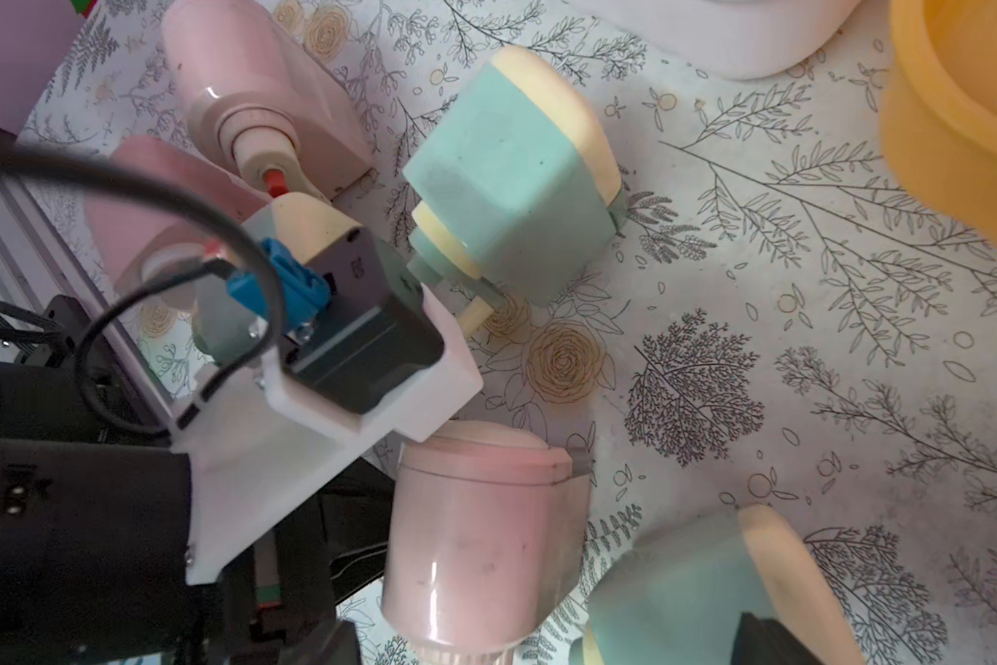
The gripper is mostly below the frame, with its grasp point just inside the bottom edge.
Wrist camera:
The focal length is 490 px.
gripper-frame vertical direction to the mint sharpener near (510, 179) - Up.
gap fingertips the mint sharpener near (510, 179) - 5.3 inches.
